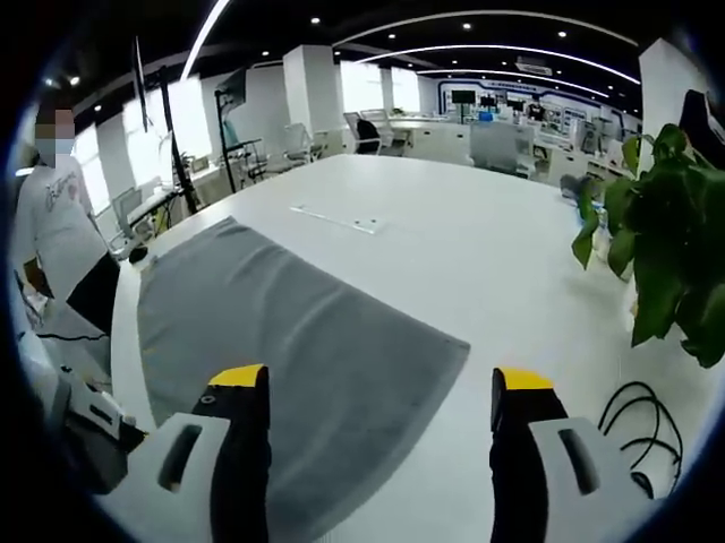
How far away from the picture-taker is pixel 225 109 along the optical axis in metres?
1.47

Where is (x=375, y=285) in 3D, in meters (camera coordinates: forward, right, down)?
(0.330, 0.002, 0.030)

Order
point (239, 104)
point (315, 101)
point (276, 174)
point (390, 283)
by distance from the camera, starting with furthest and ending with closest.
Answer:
point (315, 101)
point (276, 174)
point (239, 104)
point (390, 283)

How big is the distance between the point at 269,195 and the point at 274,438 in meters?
0.75

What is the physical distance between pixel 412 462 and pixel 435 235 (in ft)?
1.19

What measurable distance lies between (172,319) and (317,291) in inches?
10.65

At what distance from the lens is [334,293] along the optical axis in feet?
1.06

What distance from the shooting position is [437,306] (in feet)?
0.94

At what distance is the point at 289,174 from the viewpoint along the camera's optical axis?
37.54 inches

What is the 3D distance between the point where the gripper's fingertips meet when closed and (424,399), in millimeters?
103

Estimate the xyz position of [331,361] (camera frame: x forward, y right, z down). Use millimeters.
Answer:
(236, -46, 104)

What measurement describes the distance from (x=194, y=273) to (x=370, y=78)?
21.916 feet

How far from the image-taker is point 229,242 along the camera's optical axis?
48.0cm

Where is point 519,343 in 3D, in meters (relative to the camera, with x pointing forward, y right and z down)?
(0.226, 0.165, 0.091)

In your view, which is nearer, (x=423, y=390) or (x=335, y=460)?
(x=335, y=460)

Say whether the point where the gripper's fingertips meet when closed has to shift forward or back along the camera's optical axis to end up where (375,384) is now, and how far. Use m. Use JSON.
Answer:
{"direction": "forward", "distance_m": 0.084}

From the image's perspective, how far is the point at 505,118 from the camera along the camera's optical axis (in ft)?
7.56

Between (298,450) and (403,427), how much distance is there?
98 millimetres

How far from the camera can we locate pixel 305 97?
3507 millimetres

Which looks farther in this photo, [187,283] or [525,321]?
[187,283]

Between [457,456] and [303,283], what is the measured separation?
0.984ft

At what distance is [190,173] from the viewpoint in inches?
87.75

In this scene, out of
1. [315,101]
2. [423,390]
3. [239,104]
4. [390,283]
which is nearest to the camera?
[423,390]

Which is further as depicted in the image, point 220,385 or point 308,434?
point 308,434

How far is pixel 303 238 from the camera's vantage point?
46.1 cm

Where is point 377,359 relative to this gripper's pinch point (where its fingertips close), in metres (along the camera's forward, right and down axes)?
(0.108, -0.008, 0.044)

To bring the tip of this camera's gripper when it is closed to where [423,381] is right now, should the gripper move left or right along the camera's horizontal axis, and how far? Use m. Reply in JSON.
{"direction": "right", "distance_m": 0.036}
